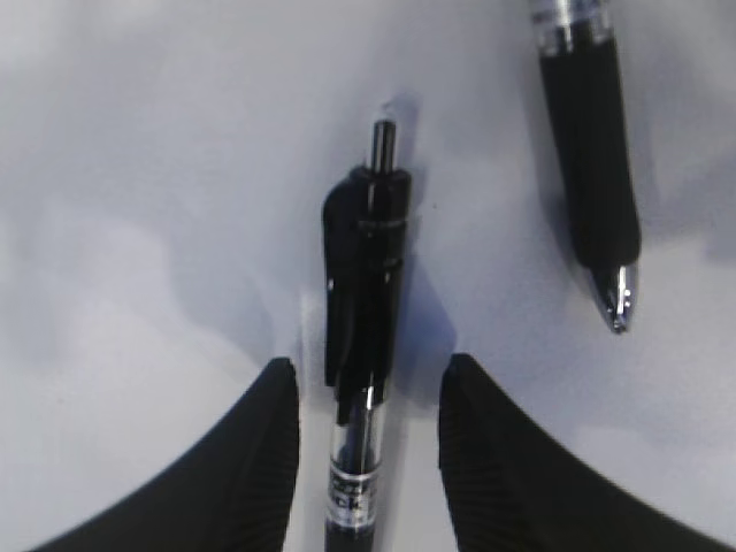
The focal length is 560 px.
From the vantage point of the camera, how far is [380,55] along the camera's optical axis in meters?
0.099

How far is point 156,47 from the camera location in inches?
4.01

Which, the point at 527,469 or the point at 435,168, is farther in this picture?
the point at 435,168

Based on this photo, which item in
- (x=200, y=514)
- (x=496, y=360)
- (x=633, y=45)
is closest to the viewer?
(x=200, y=514)

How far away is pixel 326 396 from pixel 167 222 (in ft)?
0.168

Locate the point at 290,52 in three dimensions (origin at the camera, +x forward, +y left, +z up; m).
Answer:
(0.100, 0.014, 0.036)

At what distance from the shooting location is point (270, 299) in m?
0.120

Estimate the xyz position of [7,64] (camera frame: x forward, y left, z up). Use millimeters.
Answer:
(106, 67, 35)

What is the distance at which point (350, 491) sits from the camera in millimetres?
125

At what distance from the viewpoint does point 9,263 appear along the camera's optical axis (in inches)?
4.82

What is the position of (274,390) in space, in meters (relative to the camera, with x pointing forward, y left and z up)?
(0.099, 0.017, -0.024)

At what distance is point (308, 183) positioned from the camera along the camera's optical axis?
10.9 centimetres

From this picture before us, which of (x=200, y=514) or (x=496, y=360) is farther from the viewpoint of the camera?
(x=496, y=360)

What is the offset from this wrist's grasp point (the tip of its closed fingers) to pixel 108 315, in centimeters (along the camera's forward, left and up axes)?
(0.4, 5.6, 1.2)

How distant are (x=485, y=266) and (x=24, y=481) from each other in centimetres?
13.1

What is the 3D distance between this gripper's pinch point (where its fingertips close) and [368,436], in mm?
14

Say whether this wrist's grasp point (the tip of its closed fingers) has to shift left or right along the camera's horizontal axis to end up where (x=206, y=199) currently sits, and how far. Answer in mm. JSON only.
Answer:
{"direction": "left", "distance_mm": 31}

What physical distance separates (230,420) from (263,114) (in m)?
0.054

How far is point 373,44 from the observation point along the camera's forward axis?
9.8 cm

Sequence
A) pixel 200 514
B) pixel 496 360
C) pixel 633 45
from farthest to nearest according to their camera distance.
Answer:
pixel 496 360 > pixel 633 45 > pixel 200 514

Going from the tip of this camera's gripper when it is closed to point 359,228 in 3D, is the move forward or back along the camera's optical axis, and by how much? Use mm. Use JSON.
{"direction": "back", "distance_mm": 18}

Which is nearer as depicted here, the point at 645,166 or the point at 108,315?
the point at 645,166

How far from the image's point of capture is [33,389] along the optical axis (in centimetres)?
13.5

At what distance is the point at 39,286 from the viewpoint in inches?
4.88

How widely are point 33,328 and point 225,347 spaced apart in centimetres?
4.4

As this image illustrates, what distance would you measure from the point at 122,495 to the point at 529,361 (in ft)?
0.355

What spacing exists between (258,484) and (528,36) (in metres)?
0.083
